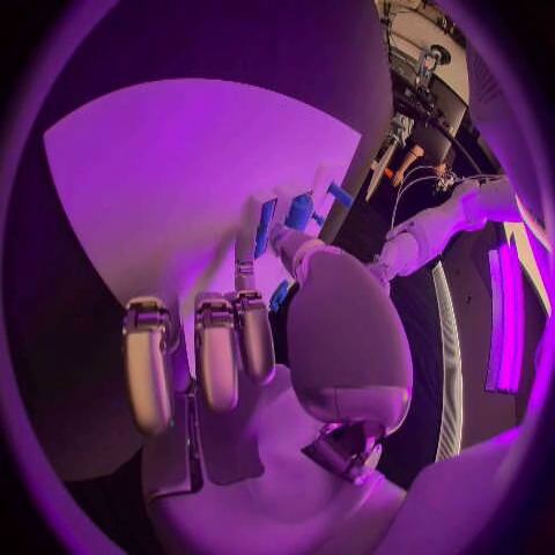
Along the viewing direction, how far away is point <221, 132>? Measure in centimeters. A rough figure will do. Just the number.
7

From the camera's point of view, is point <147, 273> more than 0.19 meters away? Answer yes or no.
No.

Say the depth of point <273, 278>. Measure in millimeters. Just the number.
285

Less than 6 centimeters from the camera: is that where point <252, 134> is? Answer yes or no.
No.

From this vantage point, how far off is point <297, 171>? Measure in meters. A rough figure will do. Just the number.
0.15

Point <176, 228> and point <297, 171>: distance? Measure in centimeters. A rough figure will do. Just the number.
13

